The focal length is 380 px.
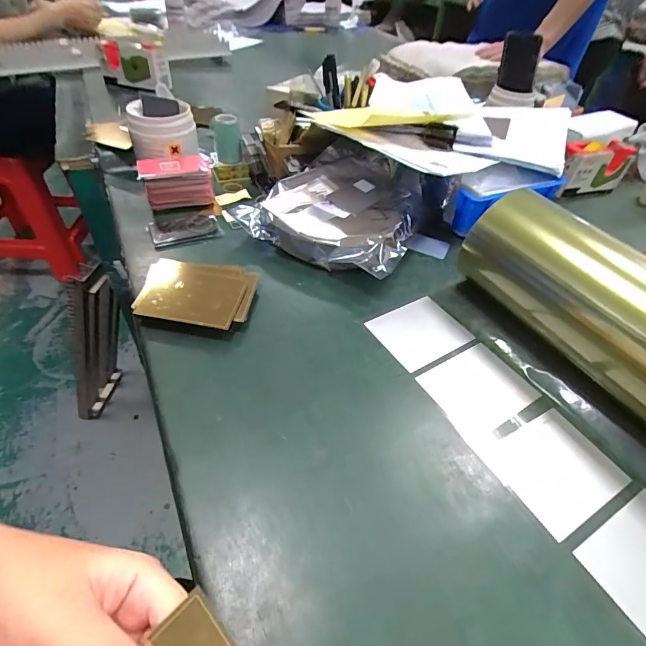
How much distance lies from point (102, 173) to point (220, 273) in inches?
13.72

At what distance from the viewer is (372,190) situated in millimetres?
554

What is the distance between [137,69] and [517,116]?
0.80 m

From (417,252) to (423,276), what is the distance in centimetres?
4.7

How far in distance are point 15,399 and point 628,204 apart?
63.01 inches

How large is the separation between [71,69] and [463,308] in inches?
41.68

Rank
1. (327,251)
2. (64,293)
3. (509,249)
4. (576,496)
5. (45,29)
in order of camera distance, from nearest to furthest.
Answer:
(576,496) → (509,249) → (327,251) → (45,29) → (64,293)

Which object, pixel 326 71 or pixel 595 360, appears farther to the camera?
pixel 326 71

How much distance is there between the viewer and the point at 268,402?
364 mm

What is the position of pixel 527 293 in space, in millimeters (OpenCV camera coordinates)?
(234, -33, 438)

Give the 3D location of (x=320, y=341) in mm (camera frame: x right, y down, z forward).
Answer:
(-3, 20, 398)

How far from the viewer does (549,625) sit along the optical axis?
0.803 ft

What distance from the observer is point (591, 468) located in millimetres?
329

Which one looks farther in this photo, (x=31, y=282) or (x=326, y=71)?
(x=31, y=282)

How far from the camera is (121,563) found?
202 mm

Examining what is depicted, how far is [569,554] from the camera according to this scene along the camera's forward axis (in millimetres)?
275

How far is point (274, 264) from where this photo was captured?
0.49 metres

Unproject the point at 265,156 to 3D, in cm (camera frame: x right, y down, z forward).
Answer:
(-9.2, -26.5, 60.9)

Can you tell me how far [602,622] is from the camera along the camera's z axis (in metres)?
0.25

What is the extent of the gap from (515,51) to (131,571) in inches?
39.09

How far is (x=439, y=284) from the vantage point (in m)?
0.48

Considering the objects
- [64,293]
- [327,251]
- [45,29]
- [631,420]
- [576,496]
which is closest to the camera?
[576,496]
